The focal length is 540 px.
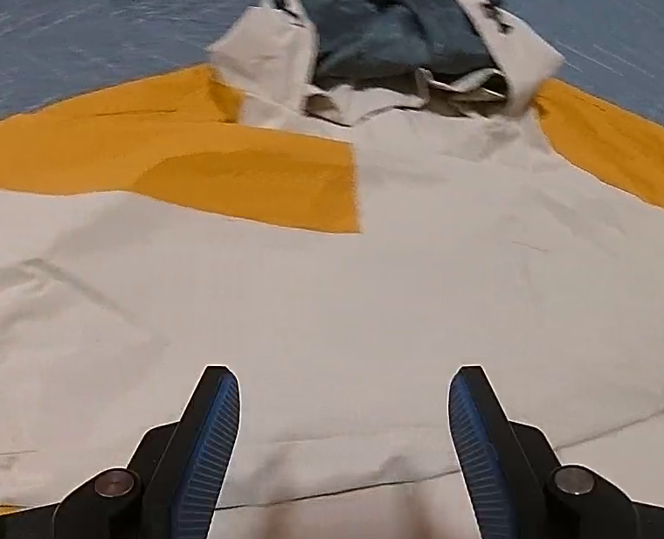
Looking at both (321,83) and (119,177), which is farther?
(321,83)

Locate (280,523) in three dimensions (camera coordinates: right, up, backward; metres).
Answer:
(-0.024, -0.116, -0.226)

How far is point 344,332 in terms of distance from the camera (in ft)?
0.918

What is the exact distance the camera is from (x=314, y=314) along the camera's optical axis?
28.3 centimetres

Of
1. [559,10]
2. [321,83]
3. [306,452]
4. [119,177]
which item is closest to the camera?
[306,452]

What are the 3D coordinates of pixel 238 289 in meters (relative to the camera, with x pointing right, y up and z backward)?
(-0.049, -0.011, -0.283)

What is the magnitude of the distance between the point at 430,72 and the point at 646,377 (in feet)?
0.826

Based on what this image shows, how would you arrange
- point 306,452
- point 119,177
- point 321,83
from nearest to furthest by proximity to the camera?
point 306,452, point 119,177, point 321,83

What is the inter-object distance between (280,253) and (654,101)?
0.408 meters

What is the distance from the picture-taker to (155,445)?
9.2 centimetres

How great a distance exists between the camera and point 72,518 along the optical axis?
6.9cm

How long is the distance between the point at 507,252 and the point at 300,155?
0.456 ft

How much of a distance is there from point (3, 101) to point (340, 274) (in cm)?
33.0

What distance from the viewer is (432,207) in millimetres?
326

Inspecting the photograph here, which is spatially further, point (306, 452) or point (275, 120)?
point (275, 120)

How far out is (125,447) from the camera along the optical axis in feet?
0.758

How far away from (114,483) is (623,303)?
318 mm

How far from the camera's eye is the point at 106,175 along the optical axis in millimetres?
301

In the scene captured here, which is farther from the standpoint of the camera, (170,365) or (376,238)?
(376,238)

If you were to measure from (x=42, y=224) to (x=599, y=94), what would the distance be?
0.466m

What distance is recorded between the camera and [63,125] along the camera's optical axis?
0.337 m

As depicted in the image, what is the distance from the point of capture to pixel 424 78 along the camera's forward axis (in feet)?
1.207

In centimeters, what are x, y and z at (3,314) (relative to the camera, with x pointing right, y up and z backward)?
(-17.6, -2.6, -25.0)
